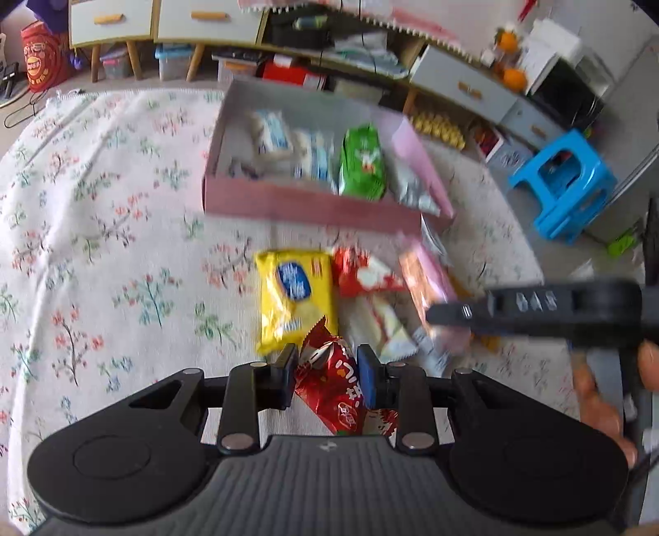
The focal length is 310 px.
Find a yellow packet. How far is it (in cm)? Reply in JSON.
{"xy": [296, 278], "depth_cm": 21.9}
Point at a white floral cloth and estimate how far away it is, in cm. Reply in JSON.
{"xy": [124, 287], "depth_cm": 19.4}
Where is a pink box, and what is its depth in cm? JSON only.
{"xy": [305, 109], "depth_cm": 35.3}
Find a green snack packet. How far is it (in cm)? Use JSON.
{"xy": [362, 168], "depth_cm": 26.6}
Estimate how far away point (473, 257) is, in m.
0.338
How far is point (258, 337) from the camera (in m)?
0.211
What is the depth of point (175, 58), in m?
0.780
